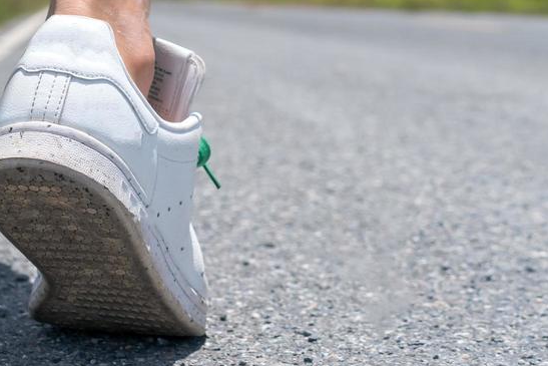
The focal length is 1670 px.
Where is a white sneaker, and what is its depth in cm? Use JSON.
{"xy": [101, 181], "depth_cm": 72.6}
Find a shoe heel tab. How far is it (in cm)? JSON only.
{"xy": [75, 30], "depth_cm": 75.4}
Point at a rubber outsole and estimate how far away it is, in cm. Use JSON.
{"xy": [81, 251], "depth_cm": 76.4}
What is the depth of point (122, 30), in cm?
77.2
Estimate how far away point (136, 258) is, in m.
0.761
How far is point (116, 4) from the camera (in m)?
0.772
